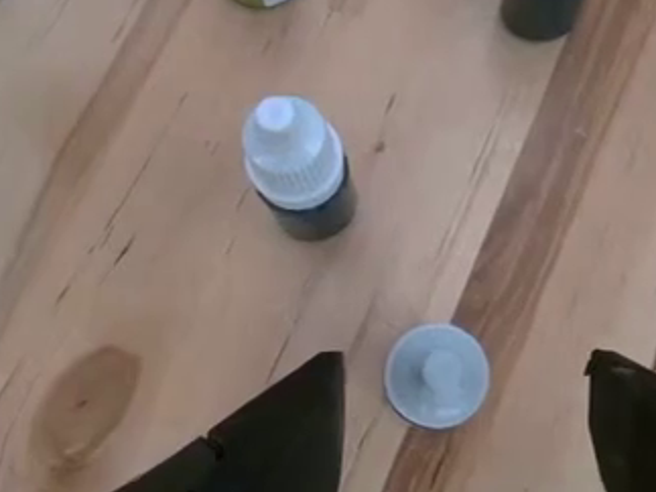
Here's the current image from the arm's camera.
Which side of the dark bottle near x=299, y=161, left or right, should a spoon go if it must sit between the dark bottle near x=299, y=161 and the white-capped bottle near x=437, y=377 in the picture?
right
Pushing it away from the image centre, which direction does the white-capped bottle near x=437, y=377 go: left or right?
right
